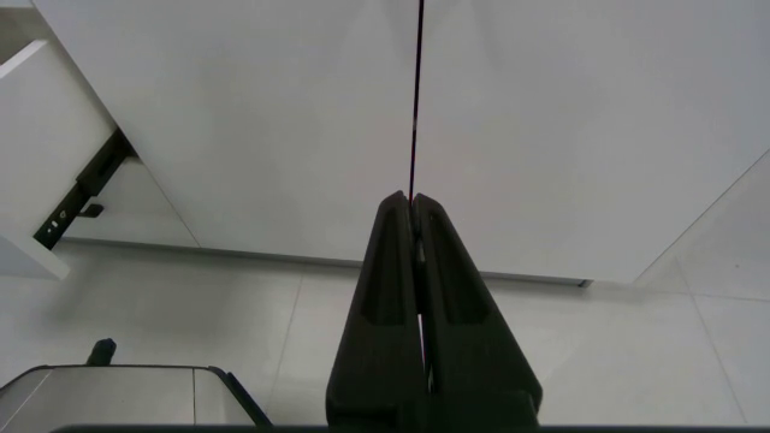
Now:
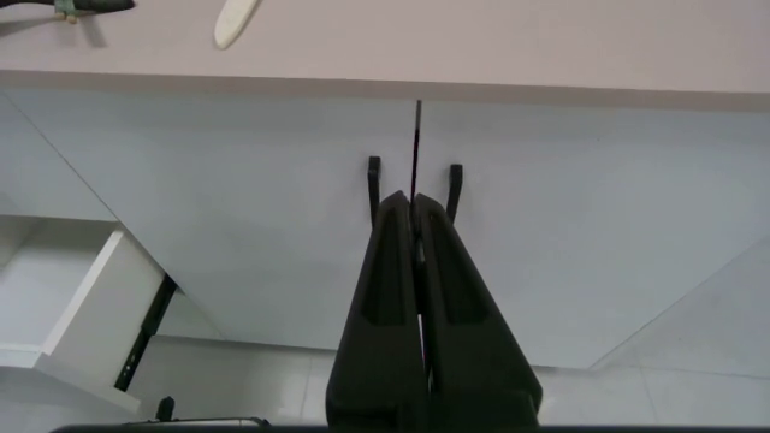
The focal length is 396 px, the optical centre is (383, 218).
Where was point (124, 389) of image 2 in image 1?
[49, 246]
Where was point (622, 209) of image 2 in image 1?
out of view
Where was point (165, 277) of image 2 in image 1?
[116, 131]
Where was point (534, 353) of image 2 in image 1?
[572, 242]
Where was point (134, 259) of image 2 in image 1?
[65, 82]
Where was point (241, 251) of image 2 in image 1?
[195, 49]
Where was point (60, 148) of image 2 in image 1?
out of view
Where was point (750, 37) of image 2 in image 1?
out of view
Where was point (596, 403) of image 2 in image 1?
[640, 332]
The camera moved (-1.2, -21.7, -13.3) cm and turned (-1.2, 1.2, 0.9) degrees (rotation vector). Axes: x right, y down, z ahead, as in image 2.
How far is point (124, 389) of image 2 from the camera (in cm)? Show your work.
In image 1: (49, 246)
Lens distortion: small
Corrected for the turn = (49, 246) rotated by (1.2, -1.2, -0.9) degrees = (35, 244)
Shift in y = 244 − 389 = -145 px
Pixels from centre = 244 − 218 = 26 px
Depth = (focal length × move down − pixels from centre × move ahead) ÷ shift = (396 × (-21.7) − 26 × (-13.3)) ÷ (-145) = (-8593.2 − (-345.8)) ÷ (-145) = -8247.4 ÷ (-145) = 56.9 cm
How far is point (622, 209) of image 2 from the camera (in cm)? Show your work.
In image 1: out of view, so can't triangulate
Depth ≈ 37.1 cm
